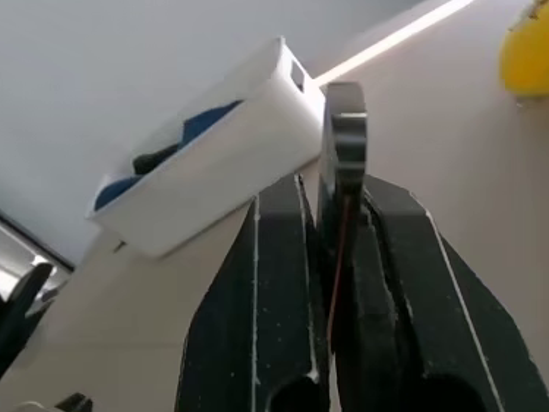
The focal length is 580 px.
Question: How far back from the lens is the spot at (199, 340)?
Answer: approximately 6.5 cm

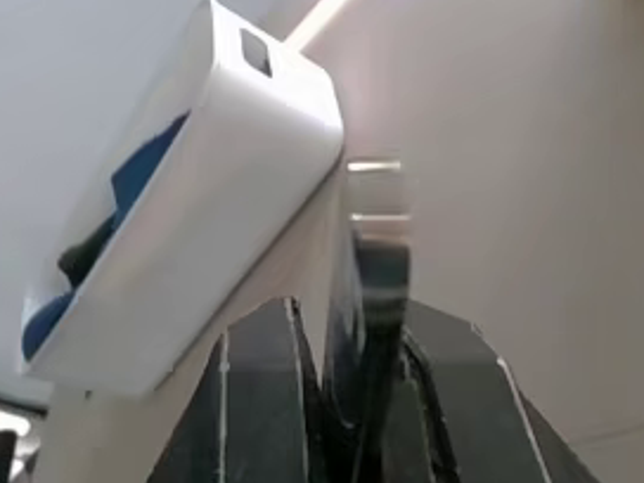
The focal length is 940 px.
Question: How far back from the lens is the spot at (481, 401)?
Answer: approximately 7.2 cm

